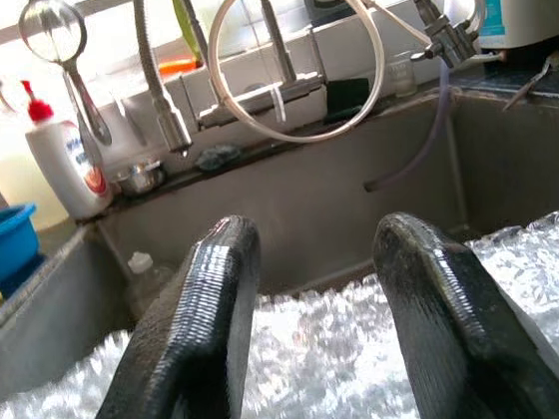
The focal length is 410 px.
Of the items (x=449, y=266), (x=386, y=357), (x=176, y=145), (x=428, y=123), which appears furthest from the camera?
(x=428, y=123)

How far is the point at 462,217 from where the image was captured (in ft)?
1.996

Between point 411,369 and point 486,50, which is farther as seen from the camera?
point 486,50

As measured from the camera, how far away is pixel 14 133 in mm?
530

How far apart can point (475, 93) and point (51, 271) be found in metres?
0.534

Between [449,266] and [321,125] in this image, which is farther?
[321,125]

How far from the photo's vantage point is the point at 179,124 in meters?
0.361

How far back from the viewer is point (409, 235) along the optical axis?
82 millimetres

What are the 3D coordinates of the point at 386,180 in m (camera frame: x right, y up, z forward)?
(0.160, 0.044, 0.582)

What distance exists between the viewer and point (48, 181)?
52.3cm

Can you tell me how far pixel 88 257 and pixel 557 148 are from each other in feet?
1.780

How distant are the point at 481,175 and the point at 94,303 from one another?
52.2 centimetres

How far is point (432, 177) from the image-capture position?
1.935 ft

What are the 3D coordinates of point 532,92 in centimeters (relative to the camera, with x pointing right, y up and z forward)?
(26.2, 12.2, 39.6)

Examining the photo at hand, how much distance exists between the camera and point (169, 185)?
0.564 meters

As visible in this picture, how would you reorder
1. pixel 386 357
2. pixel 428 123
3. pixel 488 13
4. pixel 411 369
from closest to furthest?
pixel 411 369 < pixel 386 357 < pixel 488 13 < pixel 428 123

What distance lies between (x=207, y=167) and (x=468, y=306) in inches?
20.50

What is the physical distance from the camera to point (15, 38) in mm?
544

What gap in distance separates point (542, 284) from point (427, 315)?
0.088 metres

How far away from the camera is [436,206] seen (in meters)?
0.604

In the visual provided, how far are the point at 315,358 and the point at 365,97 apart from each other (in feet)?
1.645

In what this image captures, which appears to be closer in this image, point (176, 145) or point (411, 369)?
point (411, 369)

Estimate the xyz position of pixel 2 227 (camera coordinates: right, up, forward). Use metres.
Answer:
(-0.278, -0.018, 0.404)
